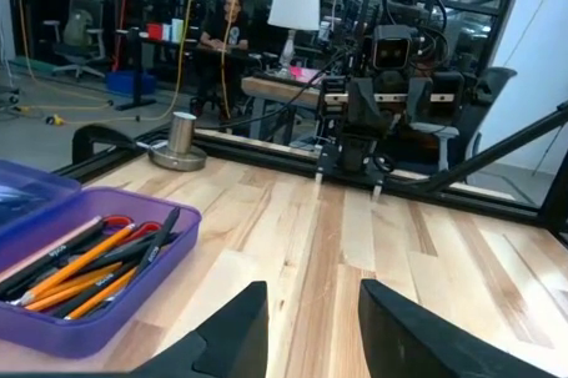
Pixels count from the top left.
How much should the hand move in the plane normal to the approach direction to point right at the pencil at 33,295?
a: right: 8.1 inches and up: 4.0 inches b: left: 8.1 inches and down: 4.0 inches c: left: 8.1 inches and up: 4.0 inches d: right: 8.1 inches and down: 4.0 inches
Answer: b: left: 8.1 inches and down: 4.0 inches
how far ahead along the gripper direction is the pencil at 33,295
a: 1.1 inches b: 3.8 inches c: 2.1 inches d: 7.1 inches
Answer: d: 7.1 inches
